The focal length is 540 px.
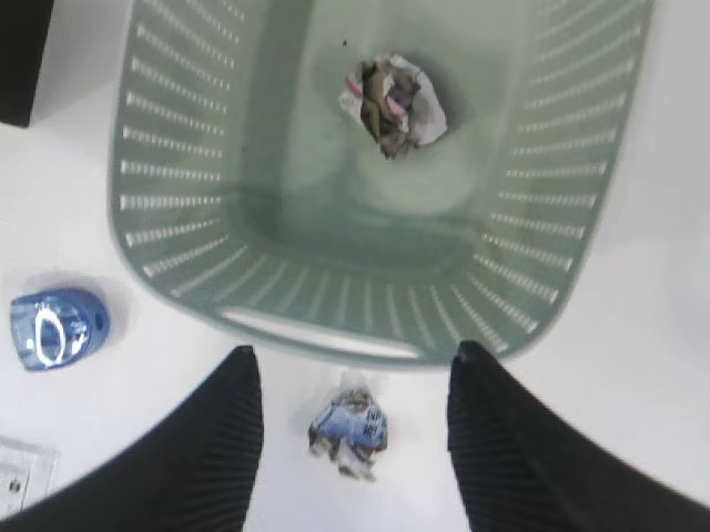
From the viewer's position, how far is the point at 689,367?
0.264m

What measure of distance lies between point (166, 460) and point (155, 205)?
0.457 feet

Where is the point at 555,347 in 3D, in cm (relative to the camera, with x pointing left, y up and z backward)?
(-9.6, -5.0, -26.4)

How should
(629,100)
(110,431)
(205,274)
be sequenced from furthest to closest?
(110,431) → (205,274) → (629,100)

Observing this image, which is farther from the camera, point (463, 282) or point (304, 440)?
point (304, 440)

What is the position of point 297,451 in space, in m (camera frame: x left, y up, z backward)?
(0.029, -0.102, -0.269)

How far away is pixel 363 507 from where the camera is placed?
0.887 ft

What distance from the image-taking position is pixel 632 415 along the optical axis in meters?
0.265

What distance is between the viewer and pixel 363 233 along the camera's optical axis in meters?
0.258

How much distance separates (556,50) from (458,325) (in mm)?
124

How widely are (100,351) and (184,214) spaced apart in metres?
0.097

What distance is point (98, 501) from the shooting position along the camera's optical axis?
0.214 feet

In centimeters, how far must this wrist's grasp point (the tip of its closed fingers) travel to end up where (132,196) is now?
10.4

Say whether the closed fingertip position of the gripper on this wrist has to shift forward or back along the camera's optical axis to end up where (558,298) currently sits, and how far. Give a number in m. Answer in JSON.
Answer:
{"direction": "forward", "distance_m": 0.052}

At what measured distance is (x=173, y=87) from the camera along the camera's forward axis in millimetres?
202

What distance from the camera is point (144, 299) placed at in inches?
10.48

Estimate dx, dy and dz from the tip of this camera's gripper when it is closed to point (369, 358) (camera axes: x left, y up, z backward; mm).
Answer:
(-5, -10, -49)

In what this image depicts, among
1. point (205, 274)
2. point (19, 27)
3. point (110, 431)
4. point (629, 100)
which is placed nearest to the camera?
point (629, 100)

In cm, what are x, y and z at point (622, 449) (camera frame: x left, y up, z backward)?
(-12.9, -9.9, -26.6)

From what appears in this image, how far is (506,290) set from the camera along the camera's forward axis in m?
0.209

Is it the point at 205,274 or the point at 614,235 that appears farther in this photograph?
the point at 614,235

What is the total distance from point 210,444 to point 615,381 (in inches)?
9.35

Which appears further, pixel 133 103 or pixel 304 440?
pixel 304 440

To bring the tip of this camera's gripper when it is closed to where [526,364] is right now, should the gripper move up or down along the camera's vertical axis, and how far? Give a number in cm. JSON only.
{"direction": "down", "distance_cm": 3.2}

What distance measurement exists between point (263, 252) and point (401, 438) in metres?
0.114

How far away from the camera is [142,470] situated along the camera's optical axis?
72mm

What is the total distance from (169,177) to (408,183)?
0.108 m
